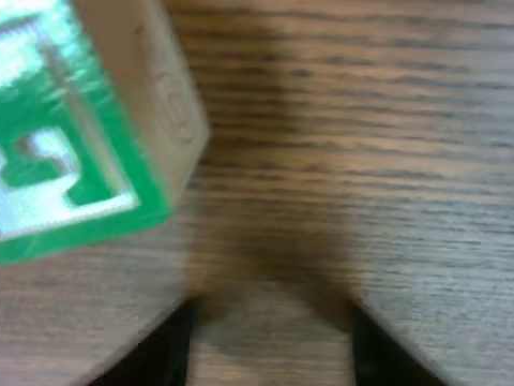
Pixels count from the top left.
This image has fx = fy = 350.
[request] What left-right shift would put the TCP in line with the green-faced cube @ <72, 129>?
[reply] Left 2.6 centimetres
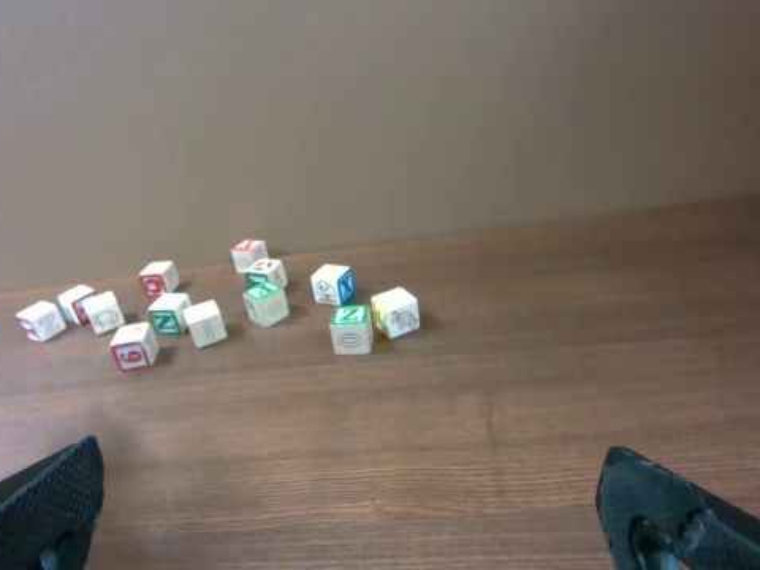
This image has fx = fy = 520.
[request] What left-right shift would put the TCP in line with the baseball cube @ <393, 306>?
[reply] Right 3.4 centimetres
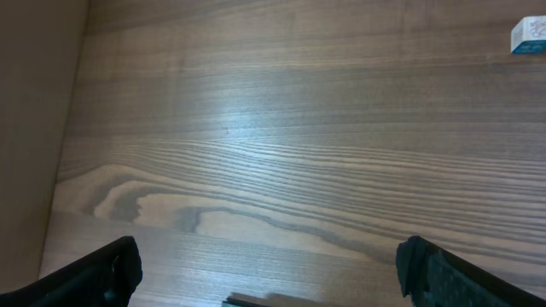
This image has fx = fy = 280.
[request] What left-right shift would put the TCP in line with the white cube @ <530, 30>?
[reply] Right 30.1 centimetres
